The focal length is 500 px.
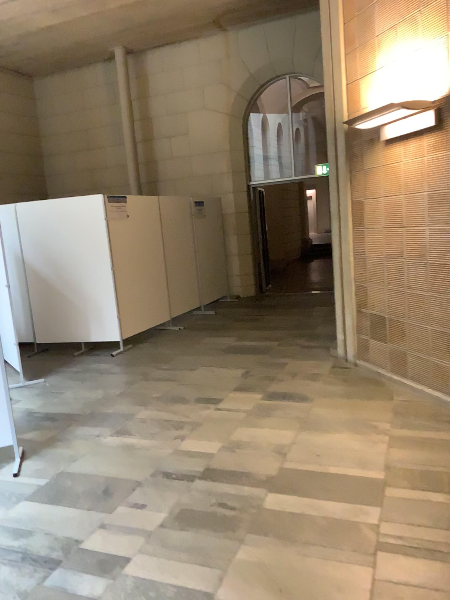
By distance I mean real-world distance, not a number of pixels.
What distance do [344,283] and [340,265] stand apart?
210mm

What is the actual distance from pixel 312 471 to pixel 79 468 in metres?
1.47

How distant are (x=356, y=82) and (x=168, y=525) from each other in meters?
3.76

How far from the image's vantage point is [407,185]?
378 centimetres

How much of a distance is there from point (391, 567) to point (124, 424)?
2284mm

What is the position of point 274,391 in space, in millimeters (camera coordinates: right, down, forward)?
(416, 803, 4289)

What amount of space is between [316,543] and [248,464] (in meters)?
0.82

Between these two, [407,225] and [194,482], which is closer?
[194,482]

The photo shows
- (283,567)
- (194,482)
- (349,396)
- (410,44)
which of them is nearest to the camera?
(283,567)

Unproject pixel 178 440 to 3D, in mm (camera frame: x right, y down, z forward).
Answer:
(-333, 993, 3471)

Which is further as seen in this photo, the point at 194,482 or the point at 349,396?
the point at 349,396

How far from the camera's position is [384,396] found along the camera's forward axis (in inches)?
159

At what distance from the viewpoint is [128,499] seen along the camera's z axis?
2.77 m

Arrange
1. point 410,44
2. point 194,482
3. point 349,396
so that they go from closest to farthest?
point 194,482 → point 410,44 → point 349,396

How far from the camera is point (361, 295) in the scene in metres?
4.70

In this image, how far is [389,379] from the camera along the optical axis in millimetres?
4367

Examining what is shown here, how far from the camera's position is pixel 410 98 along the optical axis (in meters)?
3.60

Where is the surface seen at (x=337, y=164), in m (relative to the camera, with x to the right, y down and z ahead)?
(1.04, -1.25, 4.65)

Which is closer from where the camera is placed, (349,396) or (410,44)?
(410,44)

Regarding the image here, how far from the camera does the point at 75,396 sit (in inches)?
180

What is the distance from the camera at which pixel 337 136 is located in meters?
4.57

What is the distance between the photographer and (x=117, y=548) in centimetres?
236

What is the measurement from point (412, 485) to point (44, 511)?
2.02 m
